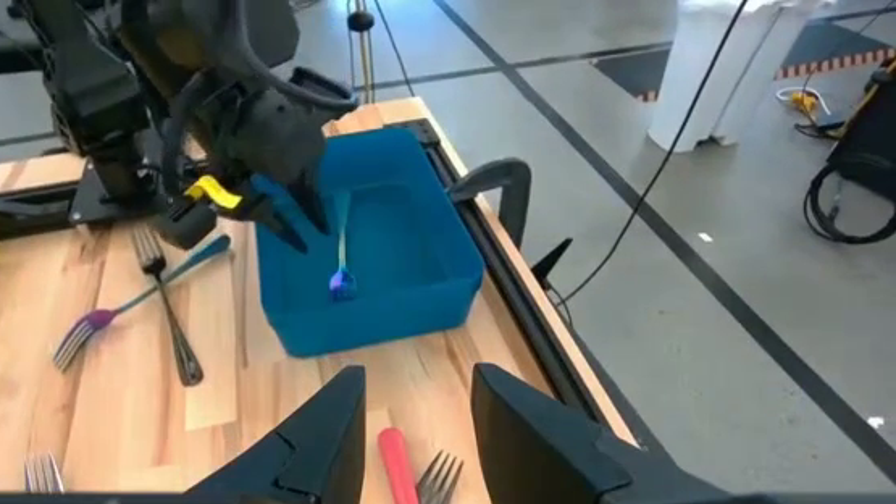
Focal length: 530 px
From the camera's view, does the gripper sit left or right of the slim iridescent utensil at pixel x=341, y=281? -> right
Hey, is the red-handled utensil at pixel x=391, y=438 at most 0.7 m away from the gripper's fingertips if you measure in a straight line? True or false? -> True
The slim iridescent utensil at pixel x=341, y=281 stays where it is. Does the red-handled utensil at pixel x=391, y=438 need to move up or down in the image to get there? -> up
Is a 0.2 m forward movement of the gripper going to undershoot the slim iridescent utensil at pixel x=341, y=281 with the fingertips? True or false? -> True
